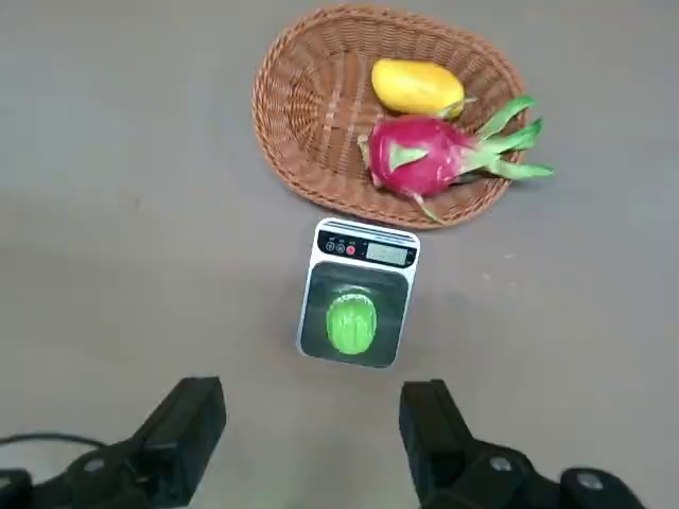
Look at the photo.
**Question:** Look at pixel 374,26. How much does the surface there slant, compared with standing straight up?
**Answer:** around 21 deg

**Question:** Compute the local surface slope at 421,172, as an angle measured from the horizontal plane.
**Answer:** around 35 deg

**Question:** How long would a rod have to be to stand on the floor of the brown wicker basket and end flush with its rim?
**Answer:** around 0.058 metres

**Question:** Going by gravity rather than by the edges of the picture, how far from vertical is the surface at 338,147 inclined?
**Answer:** around 86 deg

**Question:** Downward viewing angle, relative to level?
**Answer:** around 82 deg

